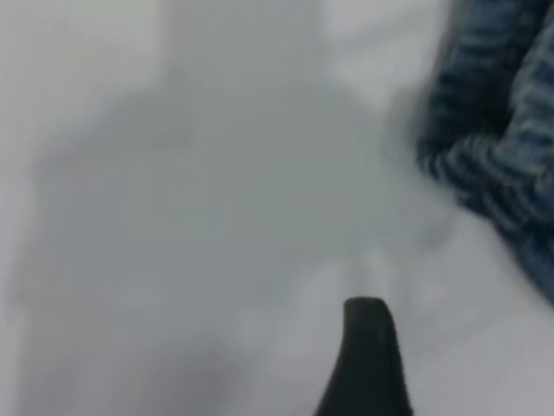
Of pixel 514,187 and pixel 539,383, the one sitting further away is pixel 539,383.
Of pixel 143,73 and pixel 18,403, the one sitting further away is pixel 18,403.
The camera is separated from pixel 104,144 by 22 centimetres.
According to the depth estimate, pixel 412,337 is 25 centimetres from the camera.
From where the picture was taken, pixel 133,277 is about 23 centimetres away.
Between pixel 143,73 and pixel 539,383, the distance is 18 centimetres.
